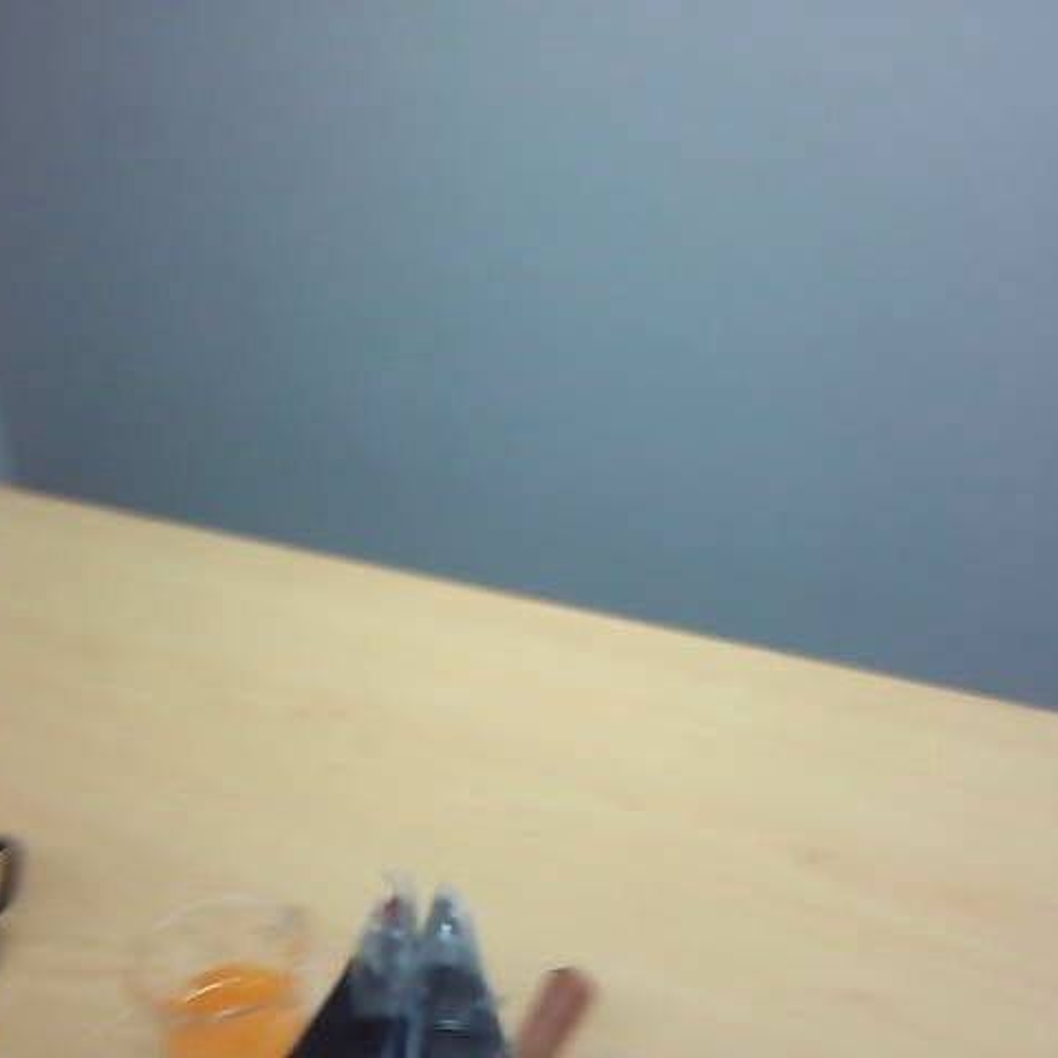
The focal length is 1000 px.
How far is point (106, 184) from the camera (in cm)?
211.2
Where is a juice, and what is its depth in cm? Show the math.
Position in the image: (252, 997)
Opposite edges: (173, 1010), (296, 1010)
Size in the image = 296 - 173 = 123 px
Real size ≈ 4.7 cm
Depth = focal length · real size / size in the image = 1000 · 4.7 / 123 = 38.2 cm
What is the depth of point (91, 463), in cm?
249.9
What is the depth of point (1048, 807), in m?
0.543
